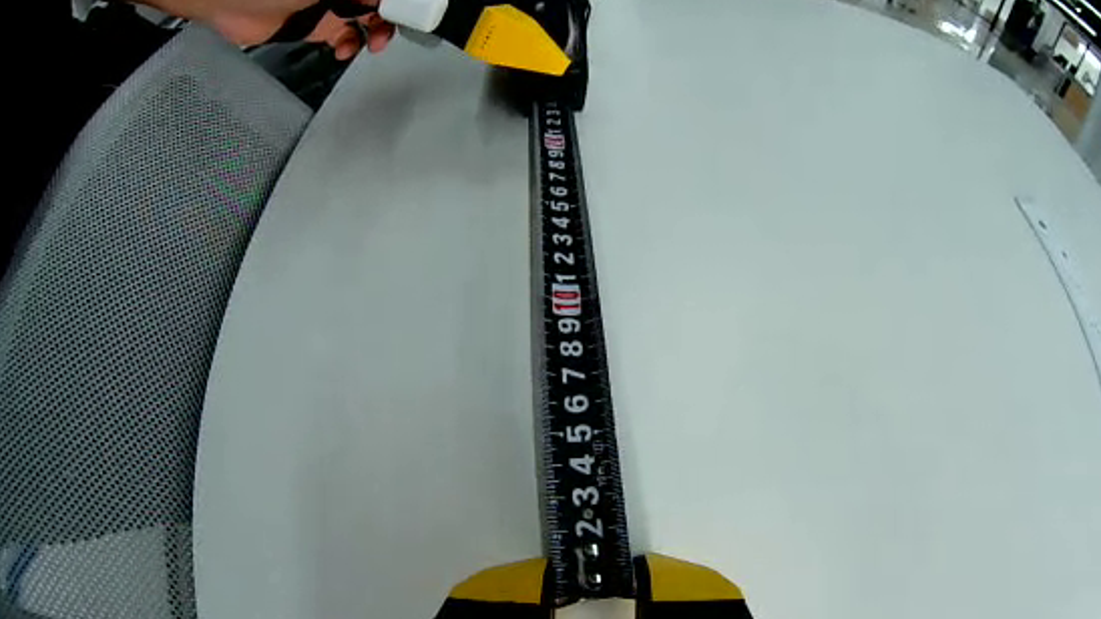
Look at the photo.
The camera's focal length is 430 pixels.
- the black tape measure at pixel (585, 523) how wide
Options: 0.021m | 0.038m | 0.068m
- 0.021m
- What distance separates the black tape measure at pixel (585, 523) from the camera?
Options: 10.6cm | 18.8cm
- 10.6cm
